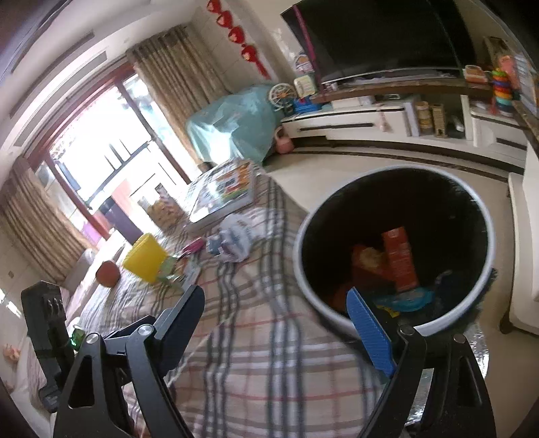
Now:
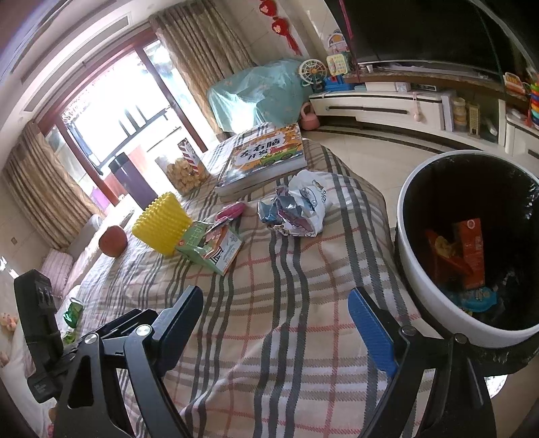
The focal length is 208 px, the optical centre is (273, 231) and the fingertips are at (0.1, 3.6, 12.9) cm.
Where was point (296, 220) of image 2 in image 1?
[230, 250]
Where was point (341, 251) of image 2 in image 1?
[254, 271]
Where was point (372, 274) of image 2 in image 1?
[271, 286]
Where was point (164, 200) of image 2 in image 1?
[145, 240]
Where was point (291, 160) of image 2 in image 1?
[239, 198]
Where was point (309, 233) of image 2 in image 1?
[237, 259]
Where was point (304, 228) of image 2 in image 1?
[234, 256]
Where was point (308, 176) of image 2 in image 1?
[234, 218]
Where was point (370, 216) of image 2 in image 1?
[283, 242]
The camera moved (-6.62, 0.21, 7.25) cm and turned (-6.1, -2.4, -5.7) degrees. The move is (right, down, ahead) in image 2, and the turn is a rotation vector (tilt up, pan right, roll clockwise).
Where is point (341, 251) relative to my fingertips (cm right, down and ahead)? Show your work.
In image 1: (254, 271)
Lens distortion: small
Without the rotation = (254, 271) rotated by (6.1, 2.4, 5.7) degrees = (260, 247)
Parallax in x = 260 − 341 = -81 px
Pixels from centre = 260 − 273 = -13 px
Depth = (focal length × move right − pixels from centre × move ahead) ÷ parallax = (208 × (-6.62) − (-13) × 7.25) ÷ (-81) = (-1376.96 − (-94.25)) ÷ (-81) = -1282.71 ÷ (-81) = 15.8 cm
Right of the camera ≈ 5.4 cm
Down from the camera ≈ 1.6 cm
Offset = (right, down, depth) − fingertips = (5.4, 1.6, 15.8) − (0.1, 3.6, 12.9) = (5.3, -2.0, 2.9) cm
Would the fingertips close on that exact spot? no
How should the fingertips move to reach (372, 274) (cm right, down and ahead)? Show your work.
In image 1: (271, 286)
Lens distortion: too large to triangulate
Depth ≈ 13.0 cm
Right of the camera ≈ 6.8 cm
Down from the camera ≈ 3.0 cm
Offset = (right, down, depth) − fingertips = (6.8, 3.0, 13.0) − (0.1, 3.6, 12.9) = (6.7, -0.6, 0.1) cm
Would the fingertips close on that exact spot? no
